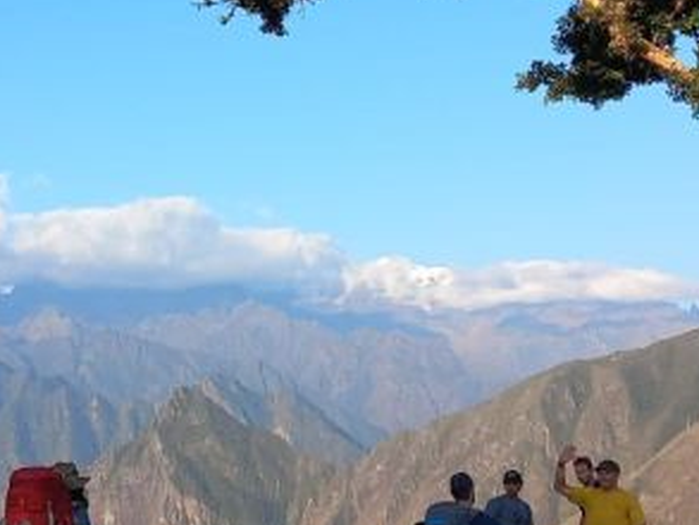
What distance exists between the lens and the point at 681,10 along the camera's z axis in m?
19.5

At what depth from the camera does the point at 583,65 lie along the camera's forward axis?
66.6ft

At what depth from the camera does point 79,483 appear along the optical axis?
41.8ft

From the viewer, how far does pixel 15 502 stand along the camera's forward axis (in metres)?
12.7
